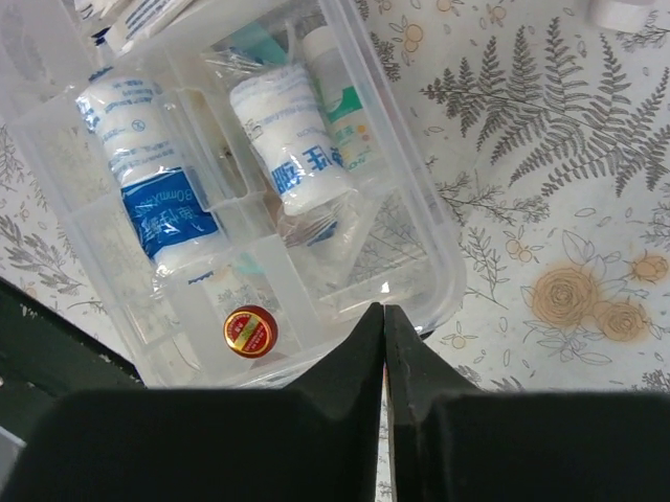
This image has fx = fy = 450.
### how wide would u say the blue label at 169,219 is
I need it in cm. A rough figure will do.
3 centimeters

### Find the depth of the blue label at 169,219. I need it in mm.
186 millimeters

